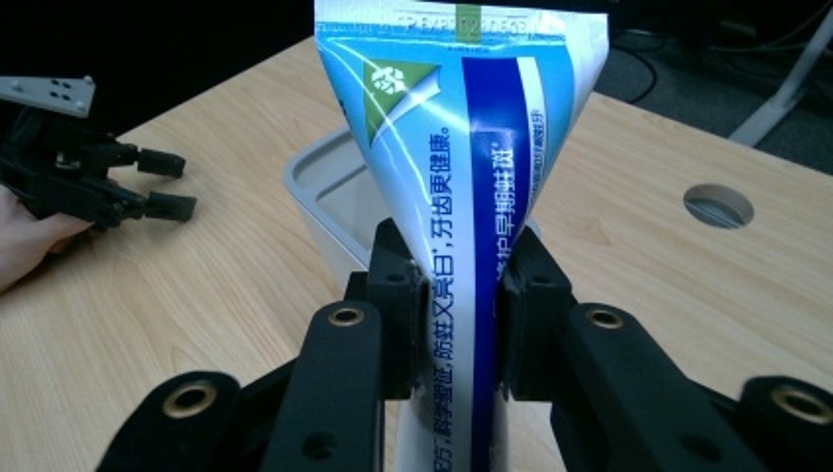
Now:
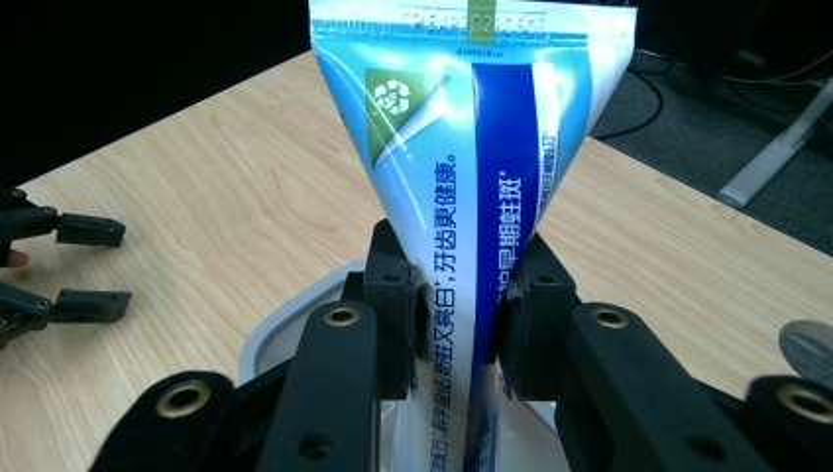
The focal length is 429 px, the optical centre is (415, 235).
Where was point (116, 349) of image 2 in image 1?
[189, 240]
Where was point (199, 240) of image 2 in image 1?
[242, 169]
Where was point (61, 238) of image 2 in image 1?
[141, 168]
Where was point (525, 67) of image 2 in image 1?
moved
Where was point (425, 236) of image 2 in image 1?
moved
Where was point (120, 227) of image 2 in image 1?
[182, 160]
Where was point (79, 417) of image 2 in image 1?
[168, 280]
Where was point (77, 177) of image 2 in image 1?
[144, 136]
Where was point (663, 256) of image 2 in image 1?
[600, 151]
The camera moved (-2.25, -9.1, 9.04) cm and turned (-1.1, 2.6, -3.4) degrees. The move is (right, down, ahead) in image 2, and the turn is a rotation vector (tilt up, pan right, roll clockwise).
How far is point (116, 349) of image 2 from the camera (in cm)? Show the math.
Match in image 1: (189, 240)
Lens distortion: small
Corrected for the turn = (189, 240) rotated by (1.1, -2.6, 3.4) degrees = (164, 217)
Parallax in y = 217 − 349 = -132 px
Pixels from centre = 217 − 235 = -18 px
Depth = (focal length × move down − pixels from centre × move ahead) ÷ parallax = (429 × (-9.1) − (-18) × 9.04) ÷ (-132) = (-3903.9 − (-162.72)) ÷ (-132) = -3741.18 ÷ (-132) = 28.3 cm
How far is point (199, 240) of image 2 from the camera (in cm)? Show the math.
Match in image 1: (242, 169)
Lens distortion: small
Corrected for the turn = (242, 169) rotated by (1.1, -2.6, 3.4) degrees = (223, 148)
Parallax in y = 148 − 240 = -92 px
Pixels from centre = 148 − 235 = -87 px
Depth = (focal length × move down − pixels from centre × move ahead) ÷ parallax = (429 × (-9.1) − (-87) × 9.04) ÷ (-92) = (-3903.9 − (-786.48)) ÷ (-92) = -3117.42 ÷ (-92) = 33.9 cm
